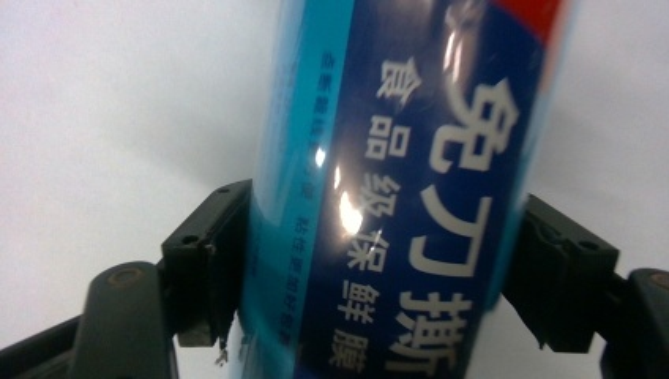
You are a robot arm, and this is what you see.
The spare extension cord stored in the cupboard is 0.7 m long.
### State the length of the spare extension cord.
0.7 m

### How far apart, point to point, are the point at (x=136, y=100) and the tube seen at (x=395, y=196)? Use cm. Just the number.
10.5

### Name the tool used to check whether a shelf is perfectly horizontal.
A spirit level

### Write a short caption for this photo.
Gripper holding a blue packaged roll

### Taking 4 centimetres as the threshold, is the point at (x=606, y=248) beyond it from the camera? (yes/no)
Yes.

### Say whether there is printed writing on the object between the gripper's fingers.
Yes, there is.

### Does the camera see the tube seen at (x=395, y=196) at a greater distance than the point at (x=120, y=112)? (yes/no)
No.

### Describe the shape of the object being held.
It is a long cylinder.

